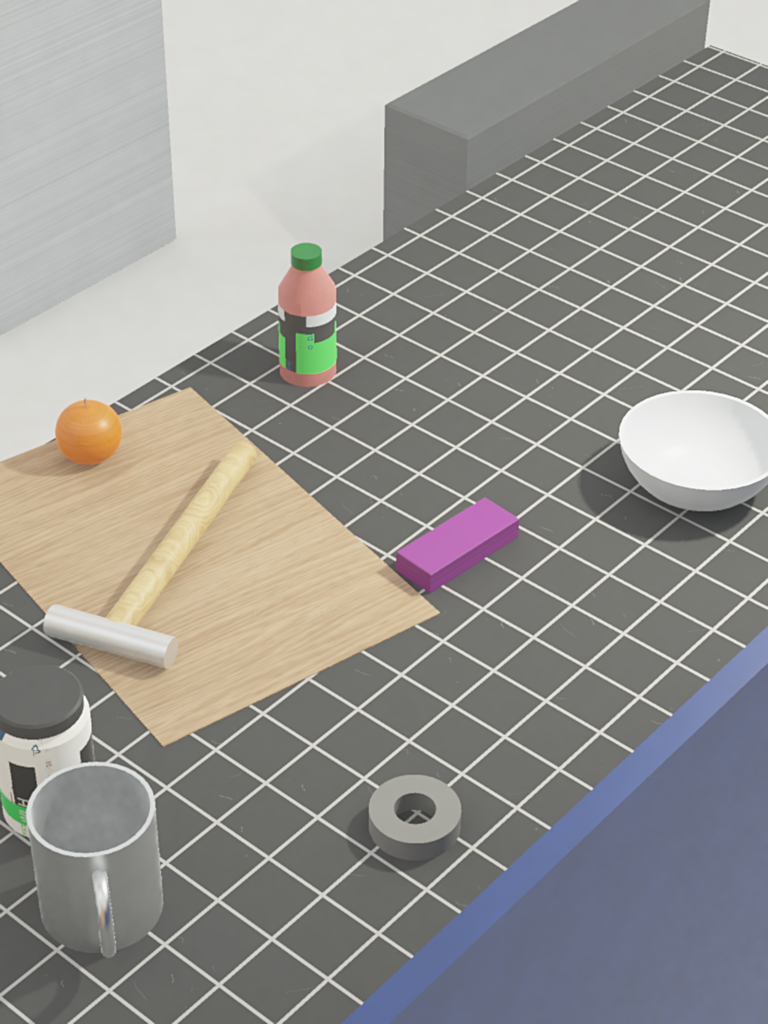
The distance from the camera to the hammer near <153, 577> is 5.6 ft.
The spot at <417, 400> is farther from the camera than the mug near <99, 883> by 1.9 ft.
Measured from the camera, the block near <457, 545> is 5.8 ft away.
Going straight from the block near <457, 545> to the mug near <99, 883> covers 1.7 ft.
From the lens, the spot at <678, 489> is about 5.8 ft away.
Comparing the spot at <185, 15> with the spot at <62, 861>, the nearer to the camera is the spot at <62, 861>.
